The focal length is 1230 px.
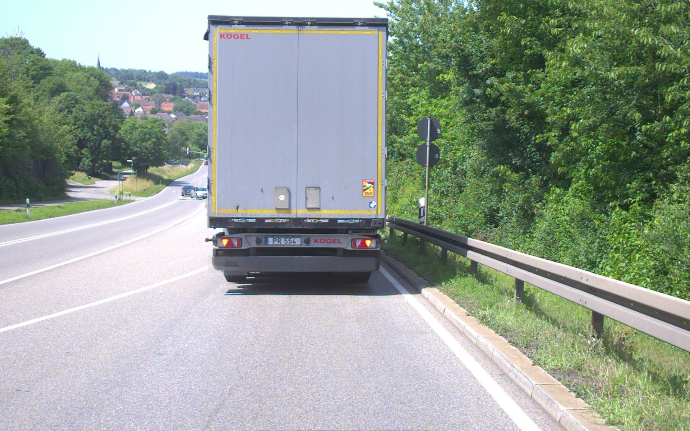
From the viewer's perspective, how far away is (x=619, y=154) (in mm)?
22571

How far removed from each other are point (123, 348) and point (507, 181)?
20.1 metres

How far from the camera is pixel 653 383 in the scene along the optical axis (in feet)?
29.1

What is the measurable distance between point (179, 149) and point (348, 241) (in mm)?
2731

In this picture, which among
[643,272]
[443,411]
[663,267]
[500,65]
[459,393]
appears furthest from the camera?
[500,65]

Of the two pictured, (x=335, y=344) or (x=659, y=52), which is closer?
(x=335, y=344)

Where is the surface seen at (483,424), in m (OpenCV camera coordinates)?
(0.93, 1.40, 8.14)

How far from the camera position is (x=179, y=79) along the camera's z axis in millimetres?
17266

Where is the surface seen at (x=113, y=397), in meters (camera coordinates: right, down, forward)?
(-1.68, 1.36, 9.01)

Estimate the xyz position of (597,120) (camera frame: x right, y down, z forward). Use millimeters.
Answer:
(4091, -1447, 19743)

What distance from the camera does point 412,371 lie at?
34.6ft

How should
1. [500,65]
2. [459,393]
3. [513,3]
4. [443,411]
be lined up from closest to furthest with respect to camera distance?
[443,411] → [459,393] → [513,3] → [500,65]

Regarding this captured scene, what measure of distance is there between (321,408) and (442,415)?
2.78 feet

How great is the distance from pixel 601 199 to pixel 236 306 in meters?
8.56

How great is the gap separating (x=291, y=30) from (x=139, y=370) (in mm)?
8074

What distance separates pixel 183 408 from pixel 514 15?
18473mm

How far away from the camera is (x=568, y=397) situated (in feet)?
28.3

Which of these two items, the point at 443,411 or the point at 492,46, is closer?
the point at 443,411

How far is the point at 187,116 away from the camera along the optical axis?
56.3ft

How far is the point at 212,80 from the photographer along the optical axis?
17321mm

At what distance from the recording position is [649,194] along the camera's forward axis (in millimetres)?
19441

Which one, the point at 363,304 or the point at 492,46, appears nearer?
the point at 363,304

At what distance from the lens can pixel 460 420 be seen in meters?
8.26
